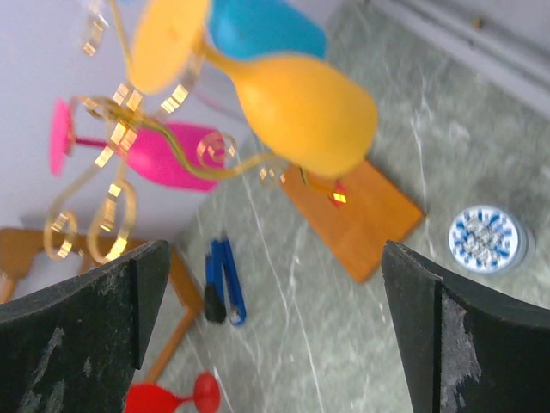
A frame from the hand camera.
Give the depth of the surface at (269, 314) relative to the camera. [inches] Round it.

around 23 in

Looking at this photo, what's the depth of the surface at (516, 278)? [inches] Round it.

around 14 in

What's the range from the camera to the surface at (477, 271)? [inches] Round it.

around 13 in

How far off is the surface at (190, 343) from whoever took this picture? [inches] Round it.

around 28 in

